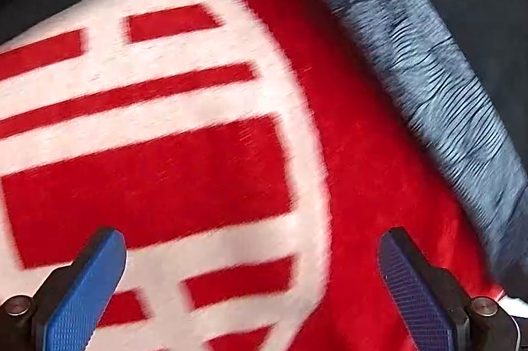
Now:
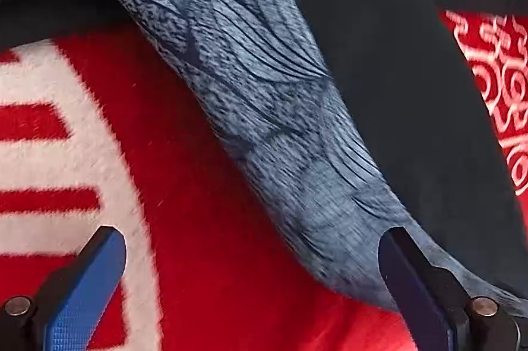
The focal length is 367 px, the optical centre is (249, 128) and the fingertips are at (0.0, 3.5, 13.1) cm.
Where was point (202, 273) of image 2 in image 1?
[357, 127]
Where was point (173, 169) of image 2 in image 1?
[314, 40]
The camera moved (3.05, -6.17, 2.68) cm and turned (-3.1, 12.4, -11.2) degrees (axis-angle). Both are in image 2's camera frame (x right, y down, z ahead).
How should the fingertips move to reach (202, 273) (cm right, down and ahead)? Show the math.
In image 1: (357, 127)
Lens distortion: small
Corrected for the turn = (357, 127) rotated by (3.1, -12.4, 11.2) degrees = (275, 120)
Shift in y = 120 - 273 = -153 px
Pixels from centre = 120 - 128 = -8 px
Depth = (focal length * move down - pixels from centre * move ahead) / shift = (367 * (-6.17) - (-8) * 2.68) / (-153) = (-2264.39 - (-21.44)) / (-153) = -2242.95 / (-153) = 14.7 cm
Right of the camera ≈ -2.0 cm
Down from the camera ≈ 6.1 cm
Offset = (right, down, depth) - fingertips = (-2.0, 6.1, 14.7) - (0.0, 3.5, 13.1) = (-2.0, 2.6, 1.6) cm
Would the fingertips close on that exact spot? no
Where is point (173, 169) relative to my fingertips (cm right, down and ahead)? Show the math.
In image 1: (314, 40)
Lens distortion: small
Corrected for the turn = (314, 40) rotated by (3.1, -12.4, 11.2) degrees = (252, 27)
Shift in y = 27 - 169 = -142 px
Pixels from centre = 27 - 128 = -101 px
Depth = (focal length * move down - pixels from centre * move ahead) / shift = (367 * (-6.17) - (-101) * 2.68) / (-142) = (-2264.39 - (-270.68)) / (-142) = -1993.71 / (-142) = 14.0 cm
Right of the camera = (x - centre x) * depth / focal length = (173 - 249) * 14.0 / 367 = -2.9 cm
Down from the camera = (y - centre y) * depth / focal length = (169 - 128) * 14.0 / 367 = 1.6 cm
Offset = (right, down, depth) - fingertips = (-2.9, 1.6, 14.0) - (0.0, 3.5, 13.1) = (-2.9, -1.9, 0.9) cm
Would the fingertips close on that exact spot? maybe
